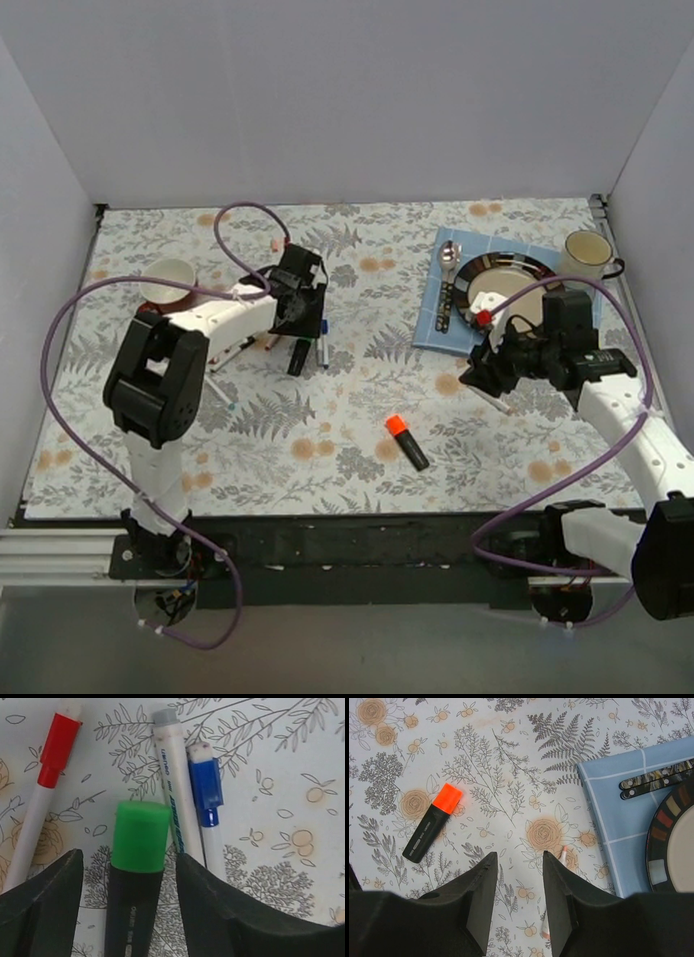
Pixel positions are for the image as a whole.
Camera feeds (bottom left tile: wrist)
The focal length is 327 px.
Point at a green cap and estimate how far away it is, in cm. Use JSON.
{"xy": [140, 836], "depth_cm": 15.4}
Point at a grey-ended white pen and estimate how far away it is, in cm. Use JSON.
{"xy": [169, 775], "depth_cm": 15.3}
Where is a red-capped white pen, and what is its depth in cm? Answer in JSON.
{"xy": [57, 751], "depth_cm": 14.5}
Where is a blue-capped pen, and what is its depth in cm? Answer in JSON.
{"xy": [205, 784], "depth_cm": 15.1}
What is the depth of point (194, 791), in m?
0.15
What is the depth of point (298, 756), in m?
0.16
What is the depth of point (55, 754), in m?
0.15
